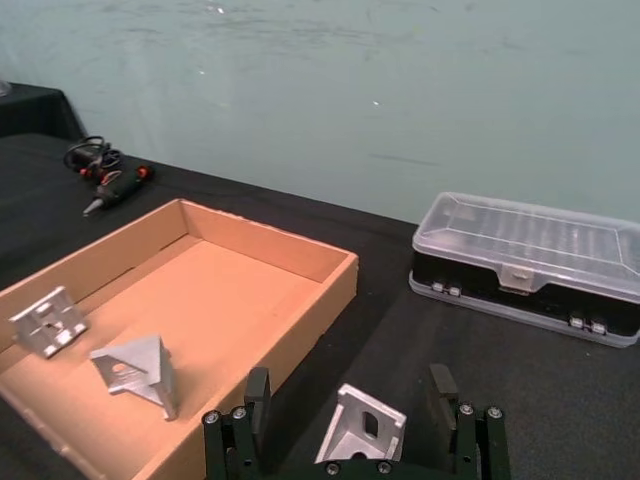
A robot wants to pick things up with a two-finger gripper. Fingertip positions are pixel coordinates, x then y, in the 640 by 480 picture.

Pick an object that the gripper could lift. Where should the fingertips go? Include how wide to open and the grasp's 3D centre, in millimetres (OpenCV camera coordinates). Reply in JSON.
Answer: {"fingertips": [[90, 409], [197, 366]], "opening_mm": 63, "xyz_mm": [-107, 91, 242]}

